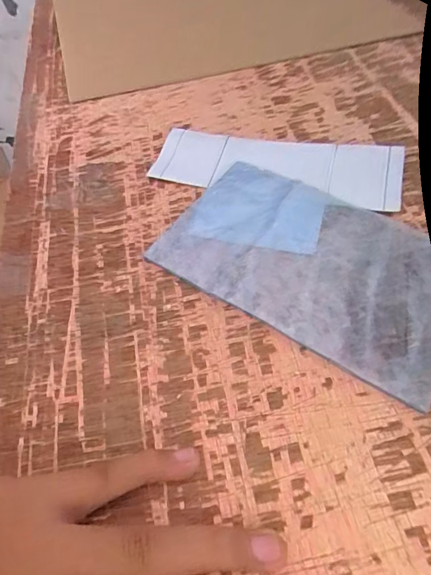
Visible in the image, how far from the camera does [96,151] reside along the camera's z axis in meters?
0.33

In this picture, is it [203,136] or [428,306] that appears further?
[203,136]

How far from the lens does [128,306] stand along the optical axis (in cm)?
24.0

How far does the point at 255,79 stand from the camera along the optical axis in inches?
15.14

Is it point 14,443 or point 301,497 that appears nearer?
point 301,497

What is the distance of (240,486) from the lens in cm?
18.0

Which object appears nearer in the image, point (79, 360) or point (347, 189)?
point (79, 360)

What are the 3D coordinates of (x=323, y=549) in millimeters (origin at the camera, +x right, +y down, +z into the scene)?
(42, 101, 165)

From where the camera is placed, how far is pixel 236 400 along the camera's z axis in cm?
20.4

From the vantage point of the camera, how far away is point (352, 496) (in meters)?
0.18

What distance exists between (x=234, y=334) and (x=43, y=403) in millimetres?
100

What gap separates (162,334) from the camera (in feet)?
0.75

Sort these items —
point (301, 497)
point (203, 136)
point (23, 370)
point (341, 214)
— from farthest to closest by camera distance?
point (203, 136) → point (341, 214) → point (23, 370) → point (301, 497)

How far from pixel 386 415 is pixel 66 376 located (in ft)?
0.51

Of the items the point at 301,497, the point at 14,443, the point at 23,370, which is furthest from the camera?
the point at 23,370

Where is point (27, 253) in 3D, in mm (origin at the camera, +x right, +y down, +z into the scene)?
(-119, -22, 271)

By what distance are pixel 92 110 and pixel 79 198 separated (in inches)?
4.45

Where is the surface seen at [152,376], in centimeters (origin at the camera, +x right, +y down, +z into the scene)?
(-3.2, 4.5, 21.4)

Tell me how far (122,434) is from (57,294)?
9.6 centimetres

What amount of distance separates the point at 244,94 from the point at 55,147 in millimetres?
164

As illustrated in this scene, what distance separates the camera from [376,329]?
21.8 centimetres

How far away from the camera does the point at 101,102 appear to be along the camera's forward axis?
1.206 ft

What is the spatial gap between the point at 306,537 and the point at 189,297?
0.420ft
